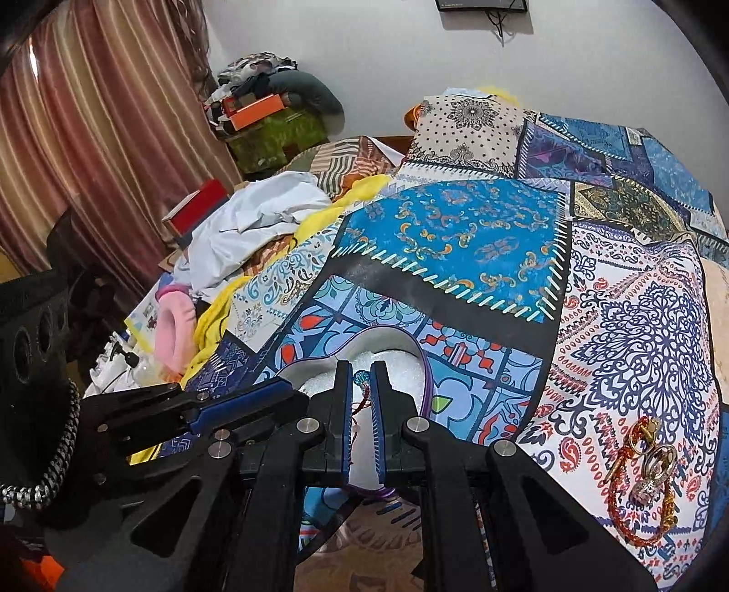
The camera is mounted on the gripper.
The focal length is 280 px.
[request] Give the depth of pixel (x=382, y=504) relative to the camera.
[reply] Pixel (x=382, y=504) is at a depth of 12.4 centimeters.
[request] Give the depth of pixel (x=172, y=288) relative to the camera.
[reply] Pixel (x=172, y=288) is at a depth of 58.4 centimeters.
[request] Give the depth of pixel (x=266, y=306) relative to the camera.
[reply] Pixel (x=266, y=306) is at a depth of 31.0 centimeters.
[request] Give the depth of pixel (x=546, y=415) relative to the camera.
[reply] Pixel (x=546, y=415) is at a depth of 11.4 centimeters.
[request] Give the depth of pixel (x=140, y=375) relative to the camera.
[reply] Pixel (x=140, y=375) is at a depth of 40.1 centimeters.
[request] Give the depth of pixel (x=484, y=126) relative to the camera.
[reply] Pixel (x=484, y=126) is at a depth of 42.4 centimeters.
